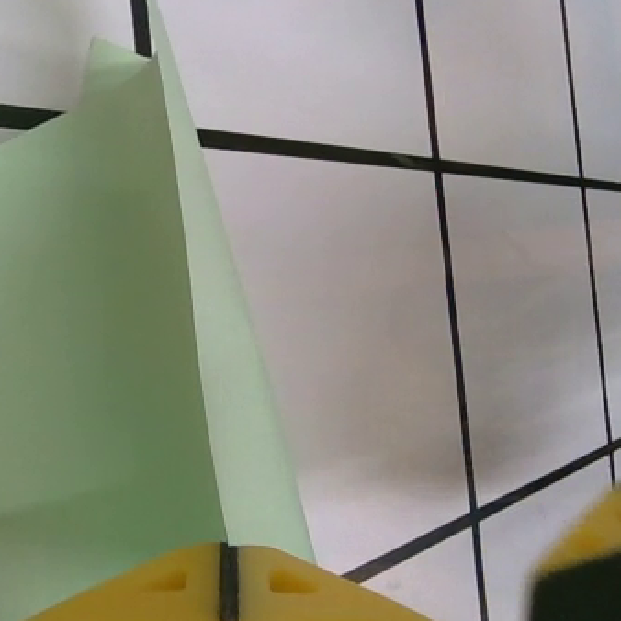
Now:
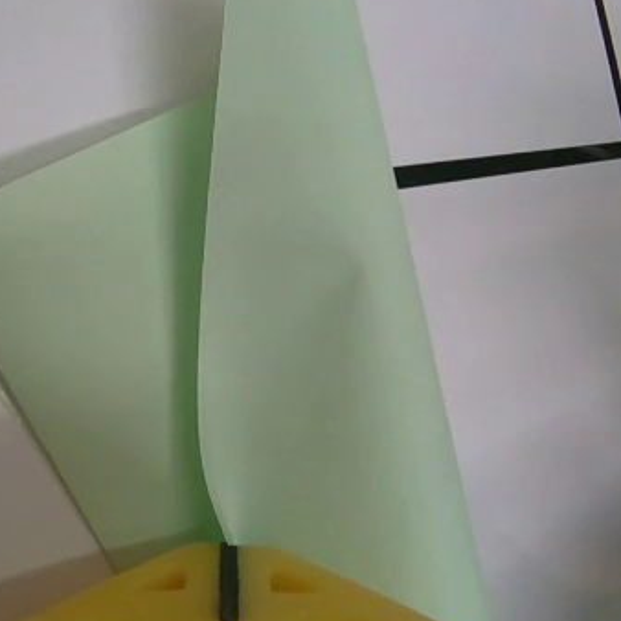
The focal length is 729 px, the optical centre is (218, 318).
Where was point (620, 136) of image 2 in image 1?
[427, 153]
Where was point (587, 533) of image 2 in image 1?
[346, 478]
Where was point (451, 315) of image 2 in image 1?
[244, 266]
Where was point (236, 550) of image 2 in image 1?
on the gripper
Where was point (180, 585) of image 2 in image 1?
on the gripper
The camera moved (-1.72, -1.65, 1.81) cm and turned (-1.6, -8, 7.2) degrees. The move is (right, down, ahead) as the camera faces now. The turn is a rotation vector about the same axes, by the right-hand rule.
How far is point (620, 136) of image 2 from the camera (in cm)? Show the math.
Same point in image 1: (427, 153)
Lens distortion: small
Corrected for the turn = (427, 153) rotated by (1.6, 8, -7.2) degrees = (519, 90)
Disparity in x = 519 − 620 = -101 px
Pixels from centre = 519 − 218 = 301 px
Depth = (focal length × move right − pixels from centre × move ahead) ÷ disparity = (729 × (-1.72) − 301 × 1.81) ÷ (-101) = (-1253.88 − 544.81) ÷ (-101) = -1798.69 ÷ (-101) = 17.8 cm
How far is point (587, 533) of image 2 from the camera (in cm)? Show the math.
Same point in image 1: (346, 478)
Lens distortion: small
Corrected for the turn = (346, 478) rotated by (1.6, 8, -7.2) degrees = (472, 438)
Disparity in x = 472 − 587 = -115 px
Pixels from centre = 472 − 218 = 254 px
Depth = (focal length × move right − pixels from centre × move ahead) ÷ disparity = (729 × (-1.72) − 254 × 1.81) ÷ (-115) = (-1253.88 − 459.74) ÷ (-115) = -1713.62 ÷ (-115) = 14.9 cm
